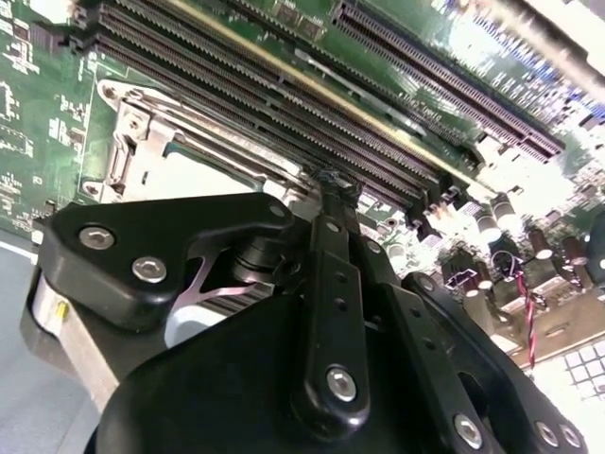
**At what distance from the camera does the point at (484, 137) appear?
(A) 15.7 in
(B) 9.1 in
(C) 3.1 in
(D) 5.3 in**
D

**checking depth order, the point at (406, 96) or the point at (538, 233) nearer the camera?
(A) the point at (406, 96)
(B) the point at (538, 233)**
A

**depth of the point at (428, 182)
(A) 12.2 in
(B) 5.9 in**
B

**The point at (525, 158) — depth?
(A) 3.0 in
(B) 5.5 in**
B

**Depth of the point at (292, 187) from the viewer?
(A) 6.2 in
(B) 10.1 in**
A

